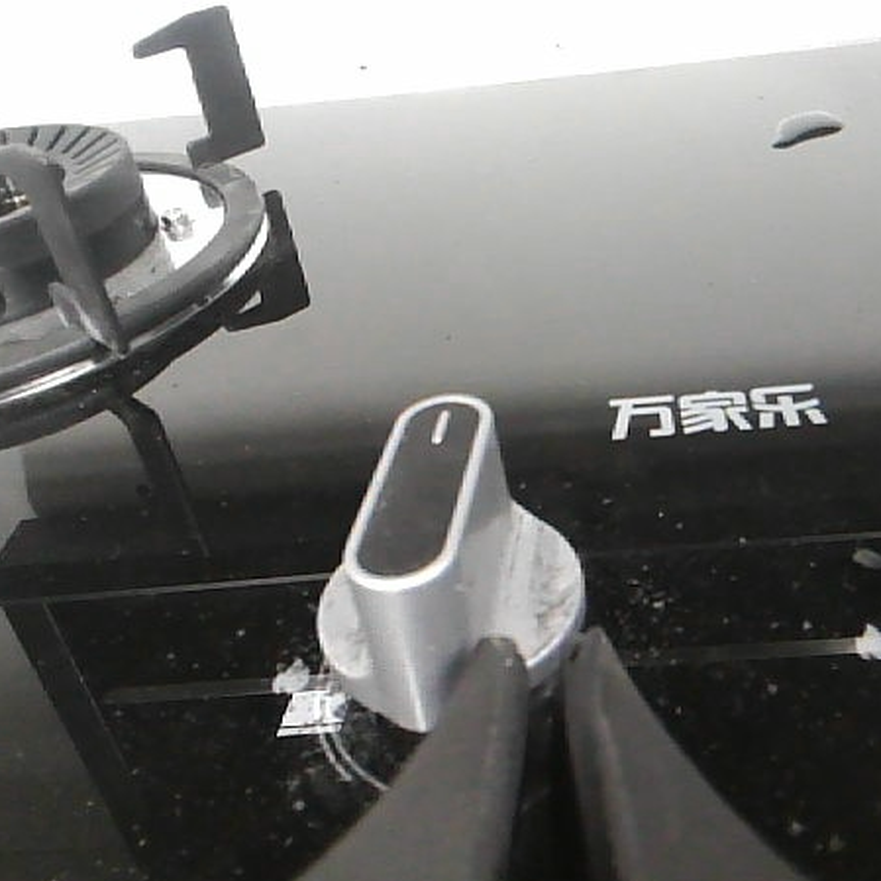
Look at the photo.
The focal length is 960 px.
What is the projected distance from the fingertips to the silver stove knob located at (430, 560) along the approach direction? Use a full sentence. The gripper's remaining advance to be level with the silver stove knob located at (430, 560) is 1.6 centimeters.
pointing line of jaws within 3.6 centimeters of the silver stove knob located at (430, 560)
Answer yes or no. Yes.
